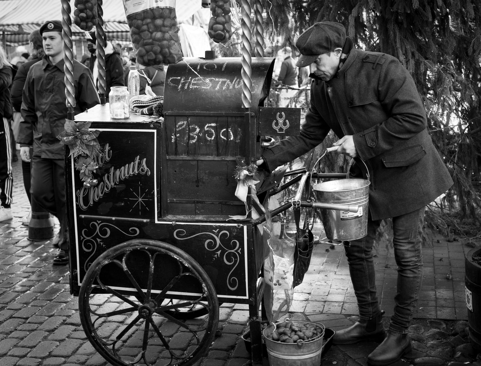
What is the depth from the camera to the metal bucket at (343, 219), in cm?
267.4
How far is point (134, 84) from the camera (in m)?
3.412
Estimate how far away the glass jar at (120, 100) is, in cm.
286.1
